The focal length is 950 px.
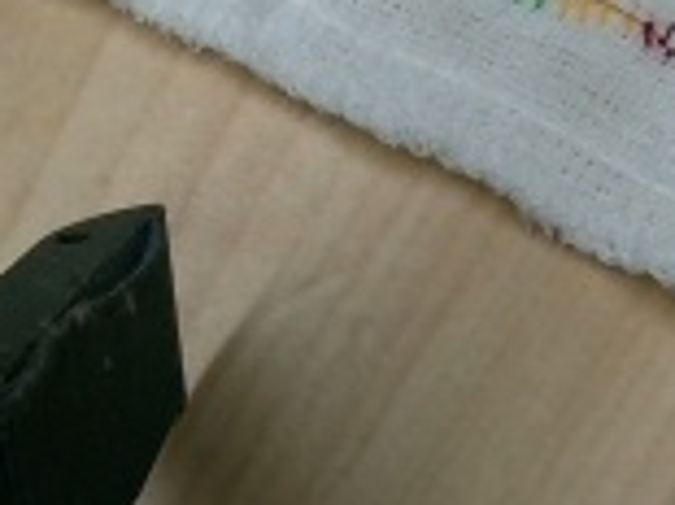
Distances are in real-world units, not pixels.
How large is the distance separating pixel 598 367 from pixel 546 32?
0.045m

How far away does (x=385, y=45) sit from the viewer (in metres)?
0.122

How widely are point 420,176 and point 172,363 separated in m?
0.039

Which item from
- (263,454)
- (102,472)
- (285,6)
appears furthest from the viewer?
(285,6)

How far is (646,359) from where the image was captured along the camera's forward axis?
10.2 cm

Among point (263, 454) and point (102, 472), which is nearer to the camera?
point (102, 472)

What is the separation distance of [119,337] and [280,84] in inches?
1.98

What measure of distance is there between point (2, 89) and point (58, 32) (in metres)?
0.010

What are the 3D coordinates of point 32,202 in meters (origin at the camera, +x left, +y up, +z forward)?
(0.036, 0.006, 0.120)

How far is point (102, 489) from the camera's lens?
0.254 ft

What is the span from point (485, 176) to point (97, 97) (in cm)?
5.0

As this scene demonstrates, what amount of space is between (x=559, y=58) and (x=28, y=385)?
78mm

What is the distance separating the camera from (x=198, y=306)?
11.2 centimetres

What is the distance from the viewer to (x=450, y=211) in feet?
0.368

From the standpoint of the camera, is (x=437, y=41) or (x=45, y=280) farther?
(x=437, y=41)

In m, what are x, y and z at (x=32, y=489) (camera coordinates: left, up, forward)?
(0.021, -0.017, 0.068)

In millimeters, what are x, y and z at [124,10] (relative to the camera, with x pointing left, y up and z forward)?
(27, 32, 129)

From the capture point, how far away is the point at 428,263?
110 mm

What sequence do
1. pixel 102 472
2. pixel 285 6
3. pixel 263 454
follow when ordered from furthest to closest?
pixel 285 6, pixel 263 454, pixel 102 472

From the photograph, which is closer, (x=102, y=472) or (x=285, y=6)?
(x=102, y=472)

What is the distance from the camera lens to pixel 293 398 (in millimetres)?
106

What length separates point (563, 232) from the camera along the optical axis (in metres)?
0.109

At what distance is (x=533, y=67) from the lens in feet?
0.388
